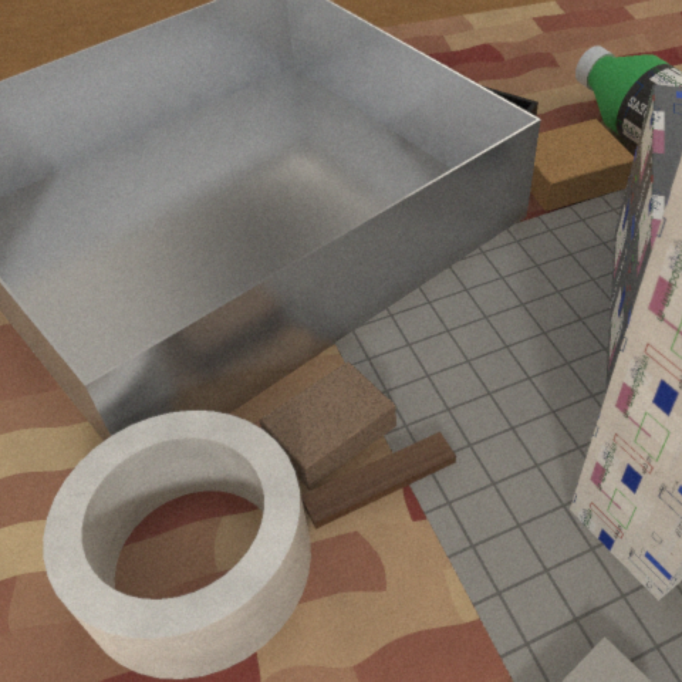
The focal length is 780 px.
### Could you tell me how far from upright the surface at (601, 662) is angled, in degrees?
90

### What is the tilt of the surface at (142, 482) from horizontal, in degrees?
90

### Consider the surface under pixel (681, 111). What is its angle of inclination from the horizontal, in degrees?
0

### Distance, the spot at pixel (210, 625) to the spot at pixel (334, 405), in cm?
13

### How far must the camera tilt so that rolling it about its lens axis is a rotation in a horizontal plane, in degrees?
41

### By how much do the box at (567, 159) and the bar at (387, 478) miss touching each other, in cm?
20

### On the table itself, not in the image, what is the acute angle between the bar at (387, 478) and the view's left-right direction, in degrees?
25

